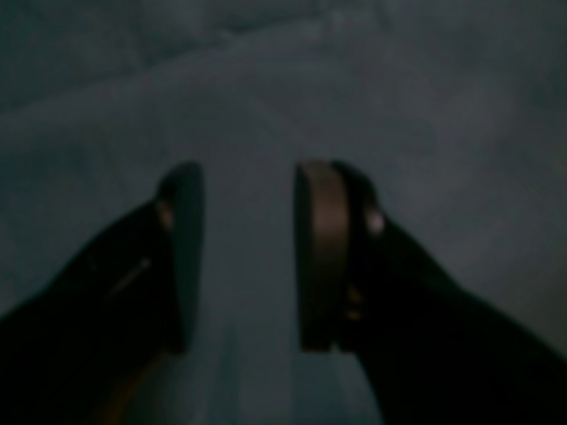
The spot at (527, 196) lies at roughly 15.0 cm from the camera.
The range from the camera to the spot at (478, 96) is 15.2 cm.
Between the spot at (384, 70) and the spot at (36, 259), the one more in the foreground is the spot at (384, 70).
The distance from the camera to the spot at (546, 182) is 14.8 cm.
